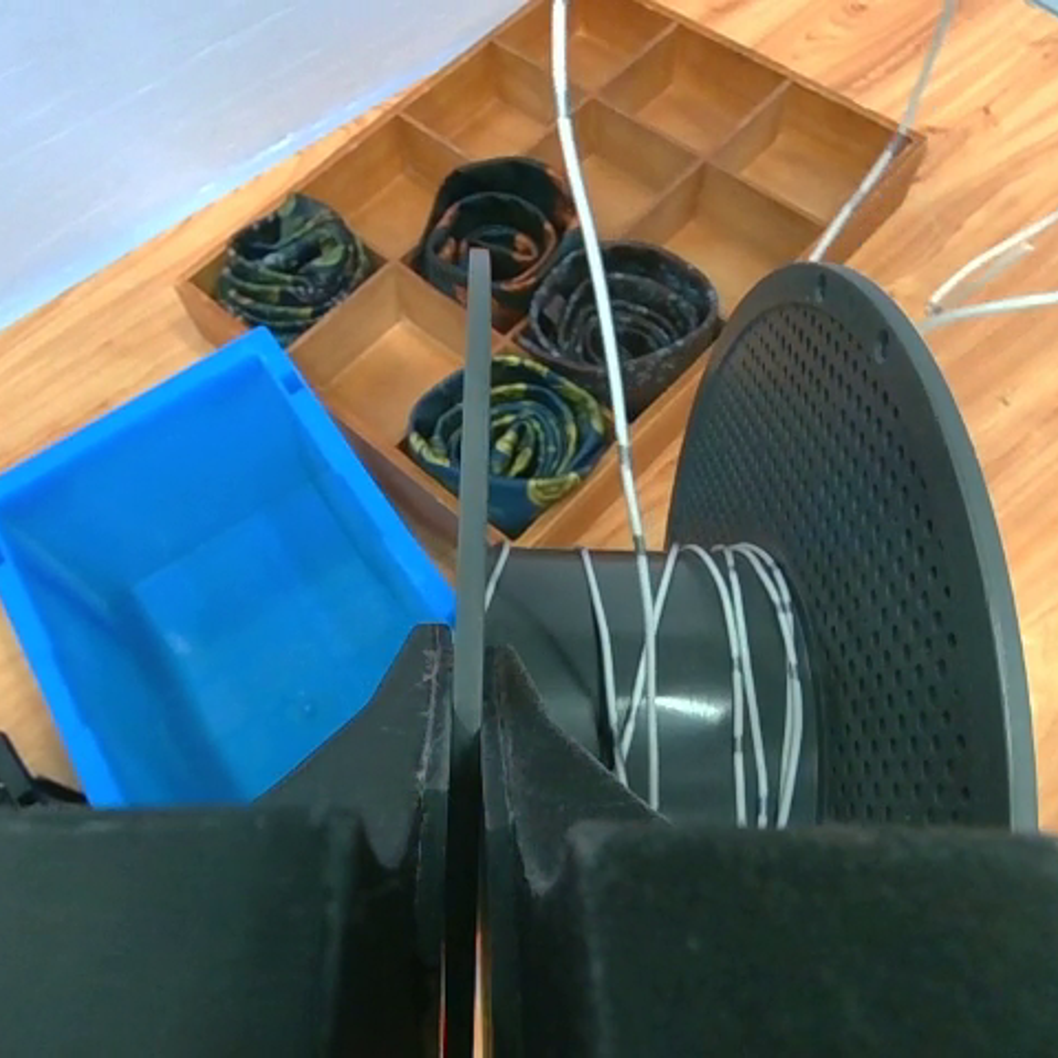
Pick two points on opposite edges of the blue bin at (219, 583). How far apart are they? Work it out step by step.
Real span ≈ 14.9 cm
Edge pixels: (40, 685), (379, 493)
Apparent span = √((379 − 40)² + (685 − 493)²) = 390 px
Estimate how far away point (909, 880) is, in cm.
3.3
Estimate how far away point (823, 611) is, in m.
0.158
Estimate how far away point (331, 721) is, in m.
0.458
